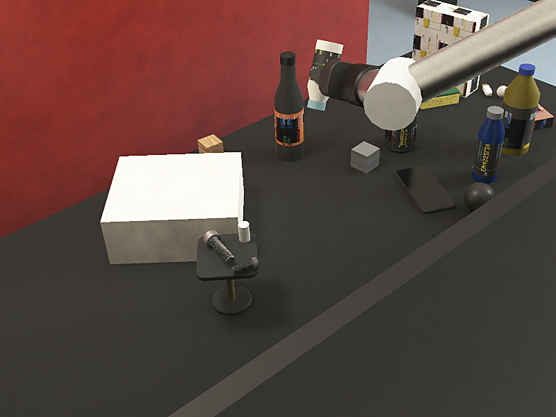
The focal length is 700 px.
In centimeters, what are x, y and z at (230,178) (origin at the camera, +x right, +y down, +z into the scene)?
(-8.6, -5.5, 127.4)

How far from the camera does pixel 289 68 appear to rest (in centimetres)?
136.9

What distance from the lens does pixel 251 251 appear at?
1.099 m

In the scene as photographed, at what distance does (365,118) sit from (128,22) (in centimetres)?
58.0

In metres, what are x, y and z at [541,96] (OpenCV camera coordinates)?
(0.629, -0.268, 1.674)

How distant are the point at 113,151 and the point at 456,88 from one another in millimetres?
839

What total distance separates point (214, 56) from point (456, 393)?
4.111ft

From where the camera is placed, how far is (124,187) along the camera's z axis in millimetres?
1262

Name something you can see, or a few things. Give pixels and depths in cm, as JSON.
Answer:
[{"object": "cube", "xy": [210, 144], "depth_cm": 147.5}, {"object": "phone", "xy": [424, 190], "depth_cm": 137.5}, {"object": "ball", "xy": [477, 195], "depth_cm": 129.0}, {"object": "bottle", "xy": [520, 111], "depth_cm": 141.1}]

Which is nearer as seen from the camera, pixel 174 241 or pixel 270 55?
pixel 174 241

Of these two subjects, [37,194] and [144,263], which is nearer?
[144,263]

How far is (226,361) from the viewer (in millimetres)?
1060

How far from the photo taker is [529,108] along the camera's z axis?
4.617 ft

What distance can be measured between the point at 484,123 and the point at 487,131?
1.8 centimetres

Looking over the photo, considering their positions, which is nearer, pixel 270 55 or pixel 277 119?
pixel 277 119

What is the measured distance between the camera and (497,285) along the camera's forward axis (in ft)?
2.223

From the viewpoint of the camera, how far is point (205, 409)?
1.507 ft

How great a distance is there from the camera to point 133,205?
3.996 feet
